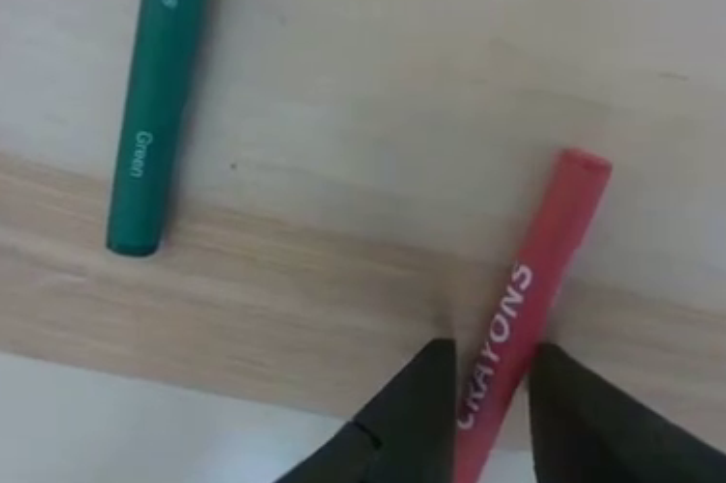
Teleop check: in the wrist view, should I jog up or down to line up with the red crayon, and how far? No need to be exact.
Up: 1 centimeter
